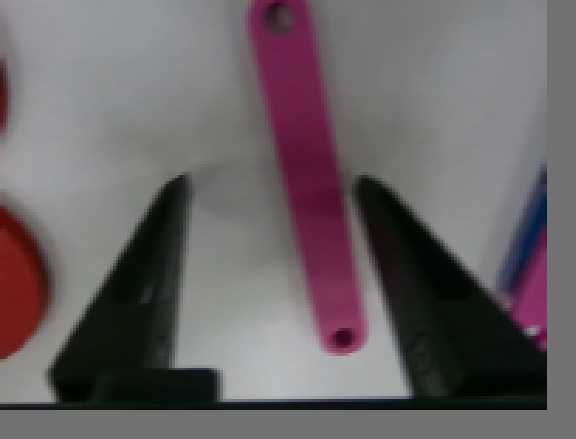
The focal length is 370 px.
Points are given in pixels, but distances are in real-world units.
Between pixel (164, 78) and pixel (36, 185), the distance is 0.058 metres.
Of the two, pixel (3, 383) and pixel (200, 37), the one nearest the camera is pixel (200, 37).
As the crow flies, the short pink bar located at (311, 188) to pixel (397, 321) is 0.048 metres.
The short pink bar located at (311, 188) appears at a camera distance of 0.121 metres.
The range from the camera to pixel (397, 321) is 0.091 metres.
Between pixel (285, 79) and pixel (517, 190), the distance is 0.090 metres.
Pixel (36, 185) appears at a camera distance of 0.119 metres.
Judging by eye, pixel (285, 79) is 0.109 metres from the camera.
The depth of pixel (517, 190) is 0.132 metres.
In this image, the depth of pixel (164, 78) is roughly 0.111 metres.
